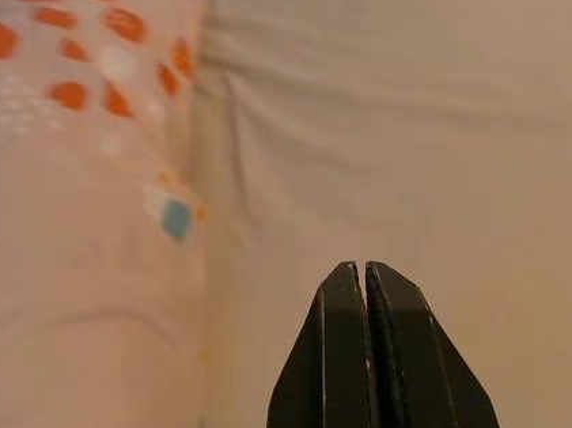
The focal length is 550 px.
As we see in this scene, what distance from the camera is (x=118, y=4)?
16.24 inches

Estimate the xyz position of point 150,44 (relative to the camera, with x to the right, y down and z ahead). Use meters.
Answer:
(-0.098, -0.123, 0.403)

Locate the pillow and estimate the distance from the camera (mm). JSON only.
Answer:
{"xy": [31, 201], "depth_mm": 264}

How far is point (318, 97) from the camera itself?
48.0cm

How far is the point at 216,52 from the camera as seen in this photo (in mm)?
554

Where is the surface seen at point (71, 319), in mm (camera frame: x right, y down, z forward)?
(-88, 44, 232)

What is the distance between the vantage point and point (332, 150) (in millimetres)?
430

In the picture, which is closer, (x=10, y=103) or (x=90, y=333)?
(x=90, y=333)

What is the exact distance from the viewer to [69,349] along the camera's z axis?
0.223 meters

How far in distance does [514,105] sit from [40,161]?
353 mm

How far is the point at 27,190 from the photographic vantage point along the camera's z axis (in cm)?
26.8

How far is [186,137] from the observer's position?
40.9cm

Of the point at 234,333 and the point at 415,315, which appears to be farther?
the point at 234,333

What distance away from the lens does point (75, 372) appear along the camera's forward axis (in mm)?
218

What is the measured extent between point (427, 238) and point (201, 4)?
1.226 feet

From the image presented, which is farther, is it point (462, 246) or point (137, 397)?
point (462, 246)

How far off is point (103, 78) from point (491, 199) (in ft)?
0.869

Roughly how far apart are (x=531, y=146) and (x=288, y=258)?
205 millimetres
